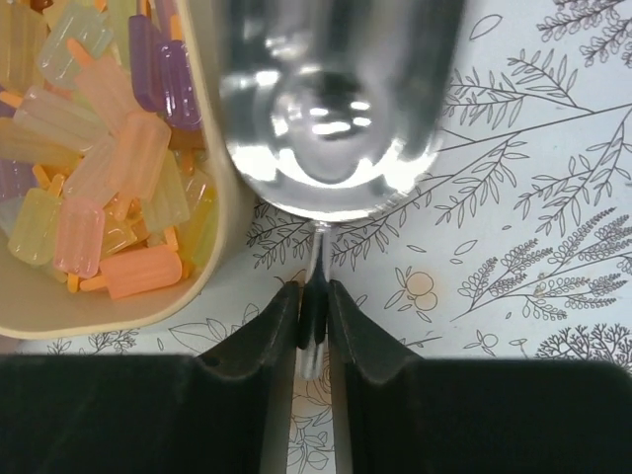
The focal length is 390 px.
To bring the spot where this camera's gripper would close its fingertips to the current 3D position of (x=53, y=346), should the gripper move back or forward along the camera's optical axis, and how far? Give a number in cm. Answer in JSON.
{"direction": "forward", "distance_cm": 1.9}

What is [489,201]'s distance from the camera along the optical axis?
0.462 ft

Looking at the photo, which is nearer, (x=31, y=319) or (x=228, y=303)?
(x=31, y=319)

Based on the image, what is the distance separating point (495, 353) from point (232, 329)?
106 mm

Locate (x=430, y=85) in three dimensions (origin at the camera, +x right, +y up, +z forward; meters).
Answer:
(0.034, 0.047, 0.117)

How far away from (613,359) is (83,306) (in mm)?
200

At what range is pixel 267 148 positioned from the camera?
0.111 metres

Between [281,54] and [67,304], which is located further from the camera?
[67,304]

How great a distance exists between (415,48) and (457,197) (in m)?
0.054

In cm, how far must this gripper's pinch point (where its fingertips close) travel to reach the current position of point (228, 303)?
3.6

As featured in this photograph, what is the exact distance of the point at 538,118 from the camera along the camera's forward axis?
134 millimetres

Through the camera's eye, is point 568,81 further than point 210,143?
Yes

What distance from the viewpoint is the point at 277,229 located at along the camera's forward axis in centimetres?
14.9

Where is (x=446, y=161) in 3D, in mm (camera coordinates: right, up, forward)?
(47, 29, 139)

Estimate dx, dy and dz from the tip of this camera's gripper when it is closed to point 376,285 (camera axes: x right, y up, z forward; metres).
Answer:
(0.025, 0.002, 0.002)

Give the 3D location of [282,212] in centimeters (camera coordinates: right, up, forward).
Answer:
(-1.3, 1.1, 14.7)

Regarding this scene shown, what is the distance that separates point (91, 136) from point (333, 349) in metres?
0.107

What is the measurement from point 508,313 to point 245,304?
0.103 metres

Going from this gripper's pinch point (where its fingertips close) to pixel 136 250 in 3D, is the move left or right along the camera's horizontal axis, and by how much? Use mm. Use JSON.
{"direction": "left", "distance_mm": 61}

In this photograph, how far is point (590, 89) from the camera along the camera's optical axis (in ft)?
0.428

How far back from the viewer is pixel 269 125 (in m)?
0.111

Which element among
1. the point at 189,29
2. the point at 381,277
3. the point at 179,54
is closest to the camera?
the point at 189,29

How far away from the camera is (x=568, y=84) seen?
0.130 meters

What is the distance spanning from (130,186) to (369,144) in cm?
8.0

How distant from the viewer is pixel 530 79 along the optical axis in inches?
5.16

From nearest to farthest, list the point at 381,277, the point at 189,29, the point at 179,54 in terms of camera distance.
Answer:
the point at 189,29
the point at 179,54
the point at 381,277

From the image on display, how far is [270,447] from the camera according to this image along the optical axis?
0.087 metres
